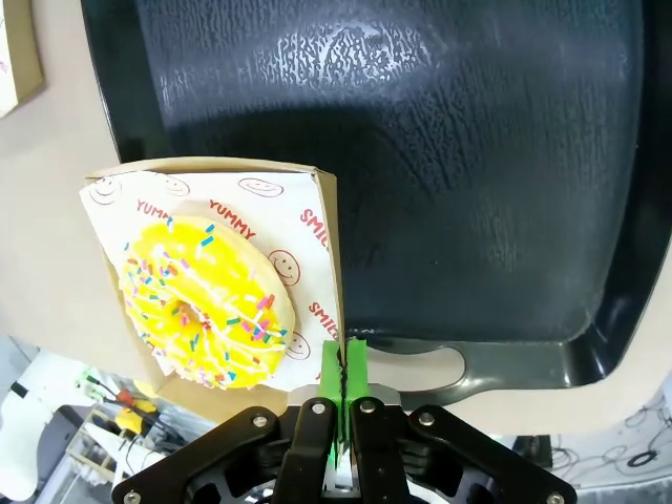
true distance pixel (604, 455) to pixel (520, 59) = 2569 mm
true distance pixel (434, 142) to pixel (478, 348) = 136 mm
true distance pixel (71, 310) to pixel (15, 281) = 125 mm
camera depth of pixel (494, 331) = 224 mm
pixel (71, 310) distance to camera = 347 mm
